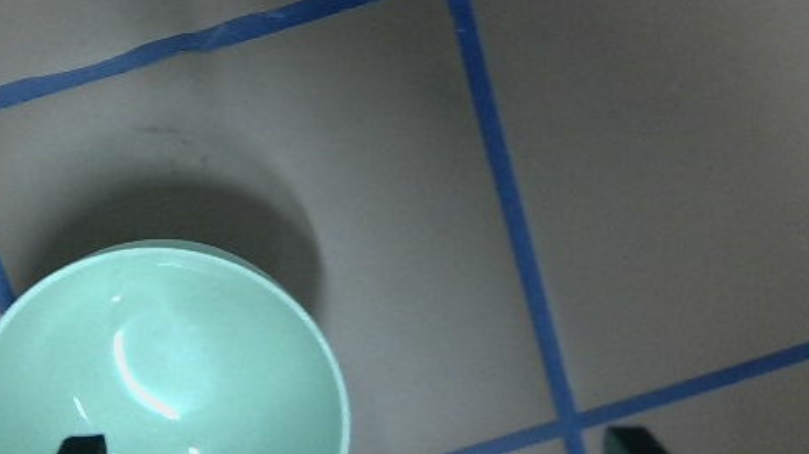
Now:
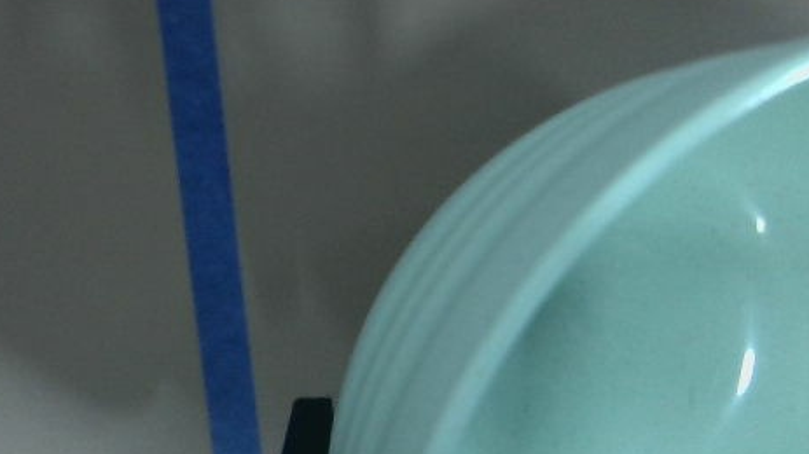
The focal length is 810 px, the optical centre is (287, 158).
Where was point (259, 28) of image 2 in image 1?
[14, 237]
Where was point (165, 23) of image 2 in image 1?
out of view
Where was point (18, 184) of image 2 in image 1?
out of view
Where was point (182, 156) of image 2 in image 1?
out of view
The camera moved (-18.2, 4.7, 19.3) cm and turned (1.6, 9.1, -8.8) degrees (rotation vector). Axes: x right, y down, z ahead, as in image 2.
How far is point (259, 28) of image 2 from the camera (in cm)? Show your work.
In image 1: (14, 237)
Lens distortion: small
Corrected for the turn = (14, 237) rotated by (-1.6, -9.1, 8.8) degrees = (-151, 210)
Disparity in x = -151 − 259 = -410 px
Pixels from centre = -151 − 287 = -438 px
Depth = (focal length × move right − pixels from centre × move ahead) / disparity = (810 × (-18.2) − (-438) × 19.3) / (-410) = (-14742 − (-8453.4)) / (-410) = -6288.6 / (-410) = 15.3 cm
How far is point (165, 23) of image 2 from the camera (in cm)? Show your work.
In image 1: out of view, so can't triangulate
Estimated depth ≈ 15.0 cm
